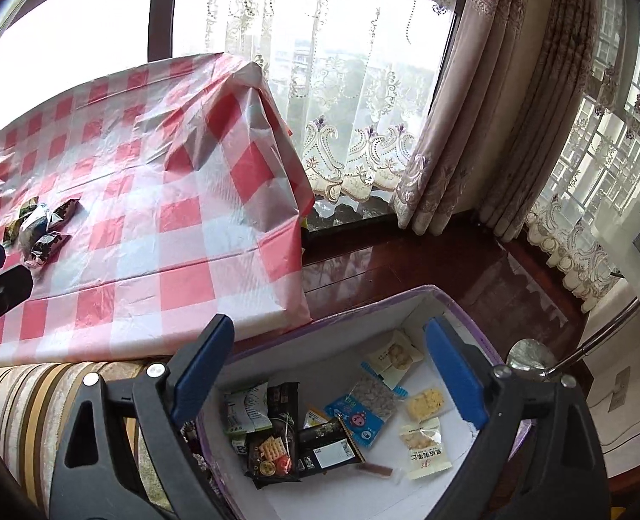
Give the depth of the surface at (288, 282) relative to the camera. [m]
0.245
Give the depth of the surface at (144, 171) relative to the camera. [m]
0.345
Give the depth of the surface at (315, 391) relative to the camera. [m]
0.305
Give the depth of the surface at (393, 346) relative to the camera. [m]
0.353
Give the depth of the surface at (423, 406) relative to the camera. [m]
0.294
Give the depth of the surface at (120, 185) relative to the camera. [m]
0.318
